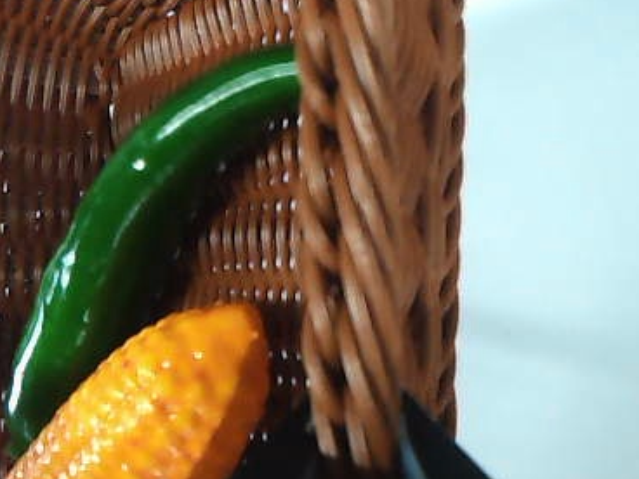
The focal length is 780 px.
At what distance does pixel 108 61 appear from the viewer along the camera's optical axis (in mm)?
259

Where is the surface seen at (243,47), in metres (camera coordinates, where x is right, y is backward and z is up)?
(-0.021, -0.218, 0.053)

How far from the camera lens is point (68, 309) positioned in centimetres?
20.7

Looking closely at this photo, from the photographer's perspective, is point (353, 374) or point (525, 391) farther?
point (525, 391)

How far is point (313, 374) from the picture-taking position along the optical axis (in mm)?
112

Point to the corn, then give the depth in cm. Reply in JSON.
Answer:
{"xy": [127, 448], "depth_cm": 16.2}

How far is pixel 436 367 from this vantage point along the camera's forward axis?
0.134 meters

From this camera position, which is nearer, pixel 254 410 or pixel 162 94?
pixel 254 410

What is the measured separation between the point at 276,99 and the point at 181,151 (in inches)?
1.18

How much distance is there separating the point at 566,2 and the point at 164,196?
22.6 cm

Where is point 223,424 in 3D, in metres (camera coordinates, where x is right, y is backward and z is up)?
(-0.020, -0.166, -0.039)

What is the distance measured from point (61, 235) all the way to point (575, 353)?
0.616 ft

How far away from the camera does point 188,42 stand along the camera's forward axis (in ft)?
0.771

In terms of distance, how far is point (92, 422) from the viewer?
0.551 feet

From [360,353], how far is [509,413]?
207 mm

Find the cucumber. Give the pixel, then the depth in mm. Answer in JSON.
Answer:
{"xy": [127, 240], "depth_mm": 210}

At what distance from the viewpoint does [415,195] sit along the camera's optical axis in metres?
0.122

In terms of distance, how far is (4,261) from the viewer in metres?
0.251

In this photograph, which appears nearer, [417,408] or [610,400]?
[417,408]
